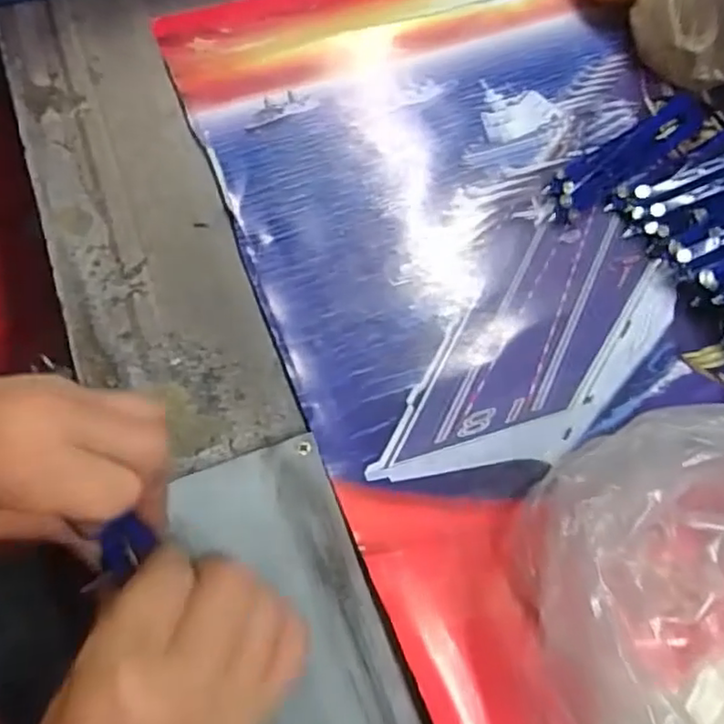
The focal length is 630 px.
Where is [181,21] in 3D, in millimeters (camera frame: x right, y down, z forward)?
(-131, -247, 450)

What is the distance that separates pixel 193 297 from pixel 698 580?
29.0cm

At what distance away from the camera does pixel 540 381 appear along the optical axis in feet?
1.096

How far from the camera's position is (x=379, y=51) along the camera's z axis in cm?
43.4

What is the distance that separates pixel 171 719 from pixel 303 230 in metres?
0.254

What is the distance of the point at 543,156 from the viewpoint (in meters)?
0.396

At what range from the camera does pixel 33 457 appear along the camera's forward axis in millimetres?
233

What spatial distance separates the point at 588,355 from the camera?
13.45 inches

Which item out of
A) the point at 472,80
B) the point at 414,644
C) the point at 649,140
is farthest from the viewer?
the point at 472,80

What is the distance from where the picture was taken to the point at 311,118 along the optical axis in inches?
16.15

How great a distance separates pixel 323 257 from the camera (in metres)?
0.367

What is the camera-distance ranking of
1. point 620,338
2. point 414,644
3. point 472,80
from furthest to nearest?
point 472,80
point 620,338
point 414,644

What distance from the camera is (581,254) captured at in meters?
0.367

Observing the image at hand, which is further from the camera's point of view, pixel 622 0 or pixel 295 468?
pixel 622 0

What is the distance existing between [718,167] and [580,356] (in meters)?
0.148

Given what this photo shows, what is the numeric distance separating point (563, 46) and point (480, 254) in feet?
0.662

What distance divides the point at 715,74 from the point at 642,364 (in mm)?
216

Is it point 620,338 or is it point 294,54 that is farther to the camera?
point 294,54

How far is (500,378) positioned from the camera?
0.334 metres

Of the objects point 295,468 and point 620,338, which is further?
point 620,338

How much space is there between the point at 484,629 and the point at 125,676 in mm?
153

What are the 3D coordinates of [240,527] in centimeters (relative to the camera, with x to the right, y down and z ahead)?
(-5.4, 7.4, 29.5)

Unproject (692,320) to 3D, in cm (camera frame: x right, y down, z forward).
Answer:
(18.9, -2.4, 34.7)
